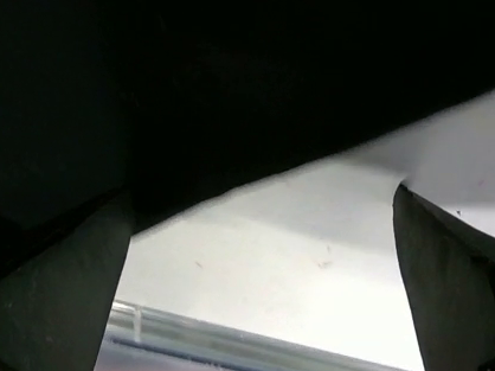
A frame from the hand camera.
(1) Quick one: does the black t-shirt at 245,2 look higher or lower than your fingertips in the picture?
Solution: higher
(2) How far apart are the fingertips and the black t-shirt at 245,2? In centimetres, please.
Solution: approx. 7.0 centimetres
